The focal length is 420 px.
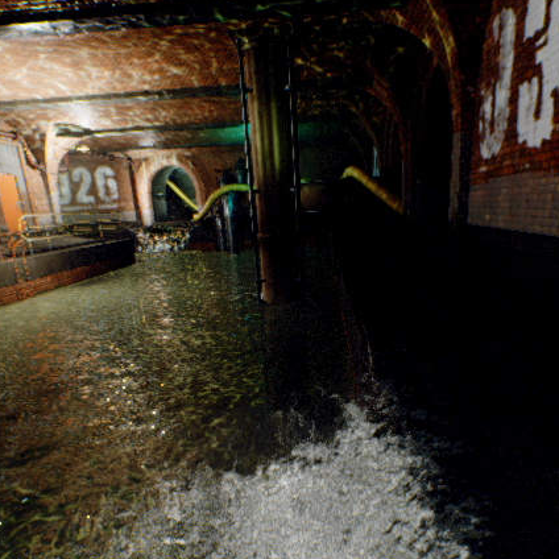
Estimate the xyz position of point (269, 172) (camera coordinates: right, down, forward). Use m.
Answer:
(-0.20, -2.43, 10.27)

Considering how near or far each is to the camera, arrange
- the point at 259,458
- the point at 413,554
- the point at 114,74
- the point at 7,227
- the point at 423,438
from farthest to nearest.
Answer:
the point at 7,227 → the point at 114,74 → the point at 259,458 → the point at 423,438 → the point at 413,554

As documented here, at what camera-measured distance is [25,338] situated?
13520 mm

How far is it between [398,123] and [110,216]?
71.5ft

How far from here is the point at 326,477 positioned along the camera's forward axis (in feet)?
28.8

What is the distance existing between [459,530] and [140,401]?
48.1 ft

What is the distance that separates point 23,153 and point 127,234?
29.9 feet

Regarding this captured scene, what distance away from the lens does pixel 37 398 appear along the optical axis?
13425 mm

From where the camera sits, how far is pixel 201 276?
26.6 metres

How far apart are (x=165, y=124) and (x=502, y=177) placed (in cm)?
1448

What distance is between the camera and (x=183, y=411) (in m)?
13.9

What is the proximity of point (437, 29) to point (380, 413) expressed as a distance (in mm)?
7203

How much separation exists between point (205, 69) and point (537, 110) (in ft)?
28.7

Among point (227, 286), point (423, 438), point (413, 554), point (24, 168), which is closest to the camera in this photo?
point (413, 554)

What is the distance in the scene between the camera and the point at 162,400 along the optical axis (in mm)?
14771

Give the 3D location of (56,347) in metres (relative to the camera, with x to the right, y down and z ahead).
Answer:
(-7.75, 2.45, 14.93)

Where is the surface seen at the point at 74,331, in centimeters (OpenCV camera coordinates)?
(-764, 205, 1610)

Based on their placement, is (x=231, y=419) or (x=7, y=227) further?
(x=7, y=227)

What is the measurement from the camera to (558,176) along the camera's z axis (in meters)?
4.69

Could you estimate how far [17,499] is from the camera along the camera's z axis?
9.64 m

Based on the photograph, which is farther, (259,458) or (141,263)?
(141,263)

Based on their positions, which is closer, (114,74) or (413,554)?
(413,554)

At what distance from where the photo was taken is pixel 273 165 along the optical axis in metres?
10.2
